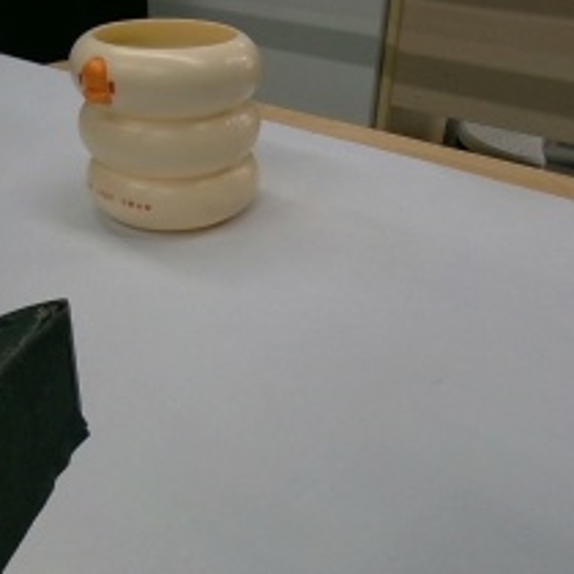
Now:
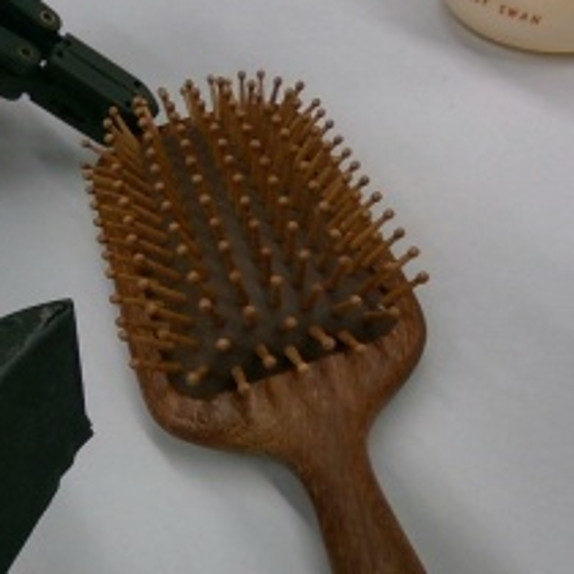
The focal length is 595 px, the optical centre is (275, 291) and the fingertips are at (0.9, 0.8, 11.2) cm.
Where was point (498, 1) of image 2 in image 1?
[120, 196]
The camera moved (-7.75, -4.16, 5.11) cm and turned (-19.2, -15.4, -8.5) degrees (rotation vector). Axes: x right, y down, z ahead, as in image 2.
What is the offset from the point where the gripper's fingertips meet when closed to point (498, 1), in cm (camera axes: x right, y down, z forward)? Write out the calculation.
Match in image 1: (120, 196)
Lens distortion: small
Without the rotation = (120, 196) rotated by (19.2, 15.4, 8.5) degrees = (308, -35)
Parallax in x = 308 - 498 = -190 px
Pixels from centre = 308 - 275 = 33 px
Depth = (focal length × move right - pixels from centre × move ahead) / parallax = (595 × (-7.75) - 33 × 5.11) / (-190) = (-4611.25 - 168.63) / (-190) = -4779.88 / (-190) = 25.2 cm
Right of the camera = (x - centre x) × depth / focal length = (498 - 275) × 25.2 / 595 = 9.4 cm
Down from the camera = (y - centre y) × depth / focal length = (1 - 291) × 25.2 / 595 = -12.3 cm
Offset = (right, down, depth) - fingertips = (9.4, -12.3, 25.2) - (0.9, 0.8, 11.2) = (8.5, -13.1, 14.0) cm
Between the fingers? no
